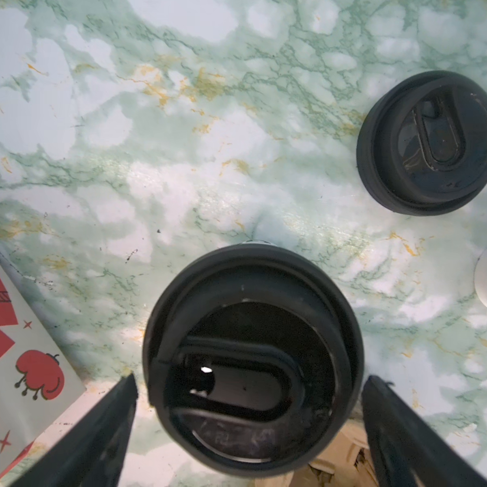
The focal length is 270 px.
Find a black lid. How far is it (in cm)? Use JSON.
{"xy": [430, 136], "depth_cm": 17.1}
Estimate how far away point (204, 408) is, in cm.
9.7
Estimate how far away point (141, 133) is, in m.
0.206
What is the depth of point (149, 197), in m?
0.212
